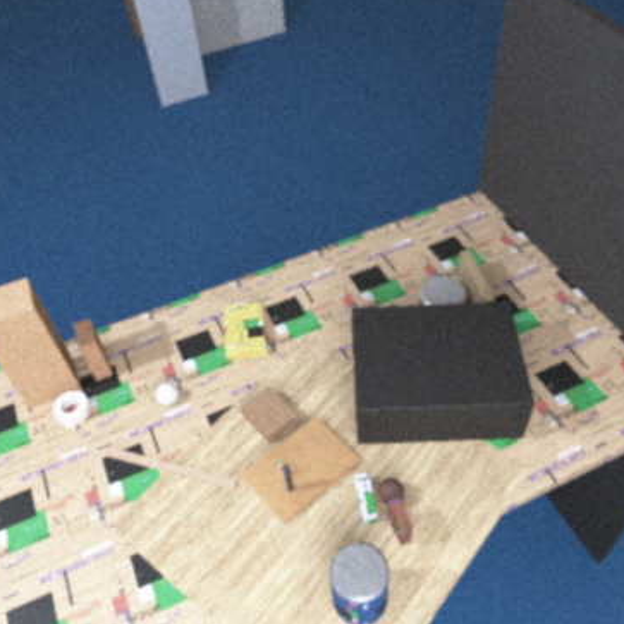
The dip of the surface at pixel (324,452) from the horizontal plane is 0 deg.
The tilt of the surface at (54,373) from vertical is 0 deg.
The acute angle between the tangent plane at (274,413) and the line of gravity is 90 deg.
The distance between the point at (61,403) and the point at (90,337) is 4.8 inches.
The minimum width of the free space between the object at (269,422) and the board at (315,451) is 0.7 inches.
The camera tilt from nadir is 41 deg.
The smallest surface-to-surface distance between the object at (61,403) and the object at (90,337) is 1.5 inches.
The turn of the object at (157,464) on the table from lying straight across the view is 17 deg.
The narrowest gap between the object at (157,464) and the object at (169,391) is 3.7 inches.
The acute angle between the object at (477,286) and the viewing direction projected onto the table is 7 deg.
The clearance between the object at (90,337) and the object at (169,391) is 4.1 inches.
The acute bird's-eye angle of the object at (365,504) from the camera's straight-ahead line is 3 deg.
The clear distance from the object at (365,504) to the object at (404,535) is 0.6 inches.
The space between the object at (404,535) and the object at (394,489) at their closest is 0.3 inches.
